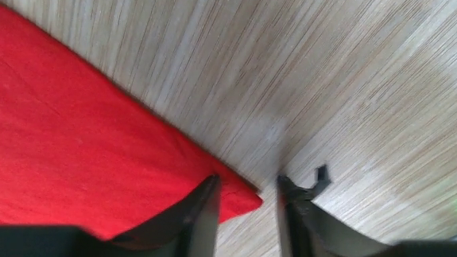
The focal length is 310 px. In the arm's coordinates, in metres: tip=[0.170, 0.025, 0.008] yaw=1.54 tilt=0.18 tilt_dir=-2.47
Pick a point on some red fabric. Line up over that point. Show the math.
Red fabric: at (88, 161)
Going straight down, the gripper lands at: (248, 178)
Gap right in the picture: about -0.078 m
Gap up in the picture: about 0.006 m
Picture right, in the arm's axes = (cos(yaw), sin(yaw)) = (cos(1.54), sin(1.54)) = (0.031, 1.000)
Picture up, in the arm's axes = (-sin(yaw), cos(yaw)) = (-1.000, 0.031)
Move = gap right * picture right + gap up * picture up = -0.078 * (0.031, 1.000) + 0.006 * (-1.000, 0.031) = (-0.008, -0.078) m
Target = tip + move = (0.170, 0.025) + (-0.008, -0.078) = (0.162, -0.053) m
Distance to move = sqrt((-0.008)^2 + (-0.078)^2) = 0.078 m
Already lined up (within 0.02 m)? 0.078 >= 0.02, so no
